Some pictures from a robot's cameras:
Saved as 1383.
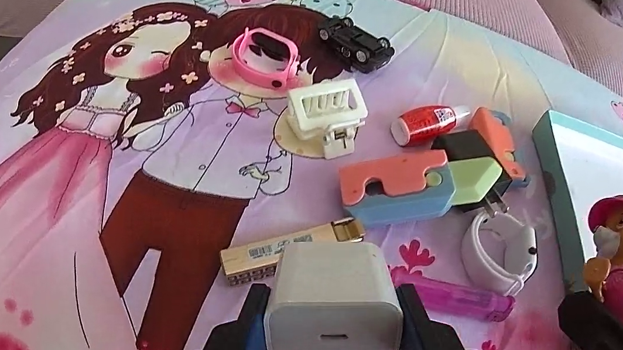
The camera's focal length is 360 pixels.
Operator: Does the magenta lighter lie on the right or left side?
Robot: right
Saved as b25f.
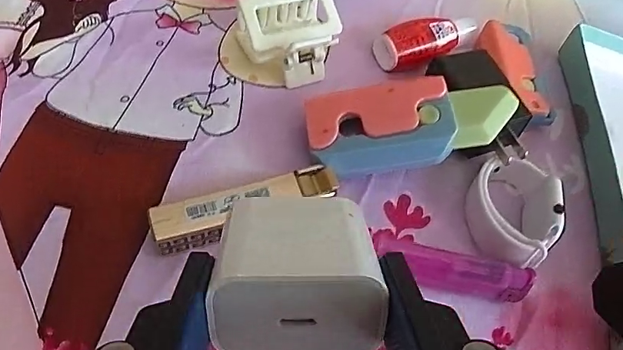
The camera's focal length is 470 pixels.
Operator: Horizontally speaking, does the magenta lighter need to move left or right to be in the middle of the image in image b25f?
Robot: left
